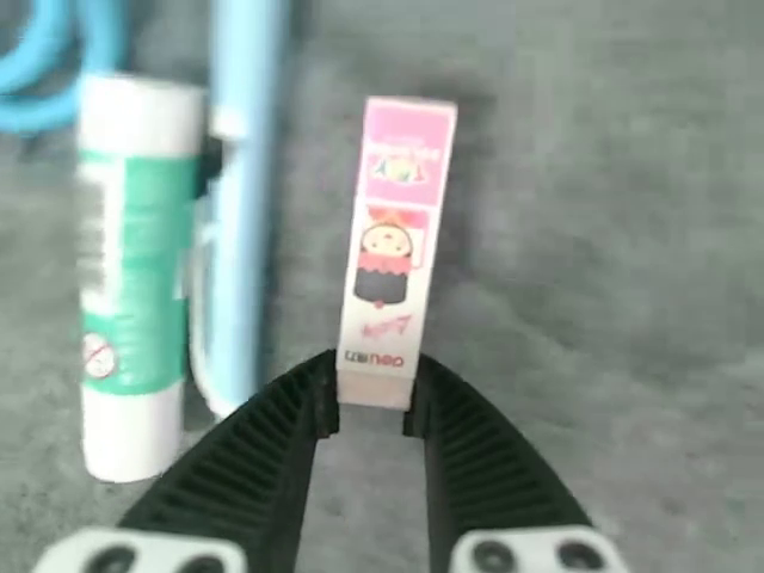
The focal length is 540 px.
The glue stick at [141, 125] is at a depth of 9.7 cm.
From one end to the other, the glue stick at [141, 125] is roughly 8.4 cm.
